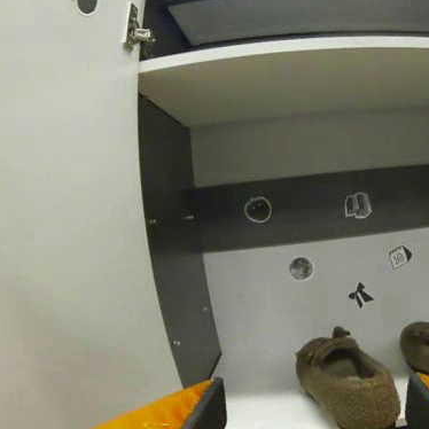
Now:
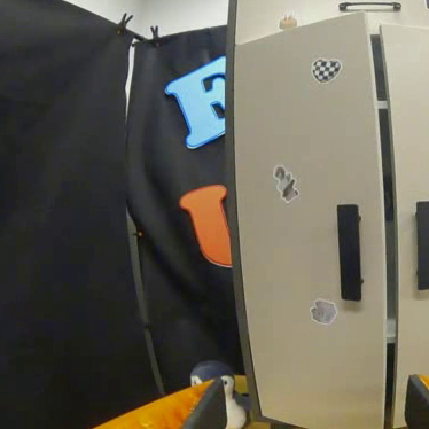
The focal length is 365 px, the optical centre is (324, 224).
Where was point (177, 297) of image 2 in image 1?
hidden
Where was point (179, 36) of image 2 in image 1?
hidden
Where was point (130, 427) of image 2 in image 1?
on the gripper
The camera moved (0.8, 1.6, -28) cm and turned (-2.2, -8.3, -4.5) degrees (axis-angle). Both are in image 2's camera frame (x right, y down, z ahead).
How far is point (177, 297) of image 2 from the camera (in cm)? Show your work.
Same point in image 1: hidden, so can't triangulate
Estimated depth ≈ 115.7 cm
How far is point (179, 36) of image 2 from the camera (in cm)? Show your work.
Same point in image 1: hidden, so can't triangulate
Estimated depth ≈ 109.9 cm
